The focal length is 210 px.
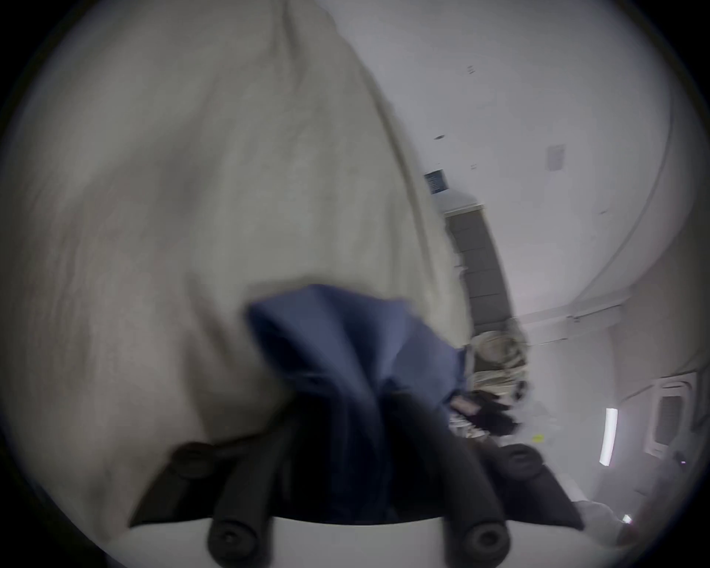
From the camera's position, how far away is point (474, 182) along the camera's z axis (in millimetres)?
1145

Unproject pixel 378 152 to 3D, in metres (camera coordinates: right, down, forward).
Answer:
(0.033, -0.190, 0.264)

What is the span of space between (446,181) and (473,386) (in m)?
1.201

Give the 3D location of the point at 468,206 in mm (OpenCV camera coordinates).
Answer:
(819, -565, 1320)

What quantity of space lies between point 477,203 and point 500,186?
226 mm

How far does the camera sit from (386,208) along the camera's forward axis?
241mm

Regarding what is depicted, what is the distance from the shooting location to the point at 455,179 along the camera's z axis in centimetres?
114.9

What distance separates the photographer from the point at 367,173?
0.679 feet

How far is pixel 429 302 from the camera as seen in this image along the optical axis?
37.6cm

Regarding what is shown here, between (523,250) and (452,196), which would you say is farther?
(523,250)

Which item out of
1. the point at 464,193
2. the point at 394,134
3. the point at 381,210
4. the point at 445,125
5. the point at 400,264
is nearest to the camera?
the point at 381,210

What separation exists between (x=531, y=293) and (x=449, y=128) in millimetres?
3189

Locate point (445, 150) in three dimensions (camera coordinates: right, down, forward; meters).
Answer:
(0.512, -0.763, 0.974)

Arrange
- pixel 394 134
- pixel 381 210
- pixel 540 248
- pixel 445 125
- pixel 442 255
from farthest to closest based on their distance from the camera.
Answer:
pixel 540 248 > pixel 445 125 > pixel 442 255 > pixel 394 134 > pixel 381 210

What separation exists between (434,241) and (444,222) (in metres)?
0.795

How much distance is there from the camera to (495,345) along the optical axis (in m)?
0.865

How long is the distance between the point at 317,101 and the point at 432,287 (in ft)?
1.219

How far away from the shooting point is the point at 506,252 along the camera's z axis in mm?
1815

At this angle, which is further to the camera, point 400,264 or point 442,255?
point 442,255

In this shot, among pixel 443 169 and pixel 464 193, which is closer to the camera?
pixel 443 169

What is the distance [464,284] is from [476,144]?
32.27 inches

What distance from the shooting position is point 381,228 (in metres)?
0.213

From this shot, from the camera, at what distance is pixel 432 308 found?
1.312ft
